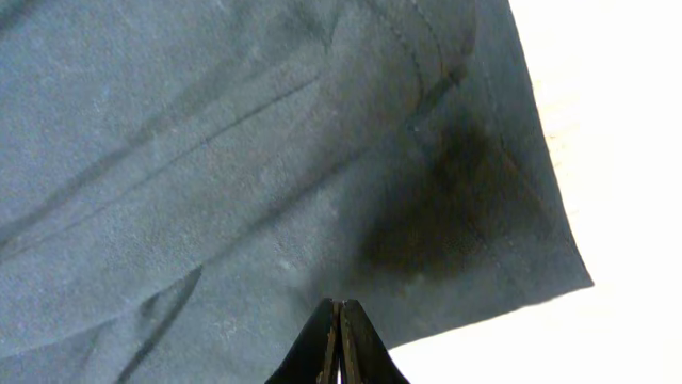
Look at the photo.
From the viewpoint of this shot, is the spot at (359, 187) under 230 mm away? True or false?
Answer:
true
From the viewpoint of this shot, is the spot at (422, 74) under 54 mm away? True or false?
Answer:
false
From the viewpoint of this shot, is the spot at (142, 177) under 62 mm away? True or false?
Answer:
false
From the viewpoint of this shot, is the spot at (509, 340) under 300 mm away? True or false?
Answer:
true
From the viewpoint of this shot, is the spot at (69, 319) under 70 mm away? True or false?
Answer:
false
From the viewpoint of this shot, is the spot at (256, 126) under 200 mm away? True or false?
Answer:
true
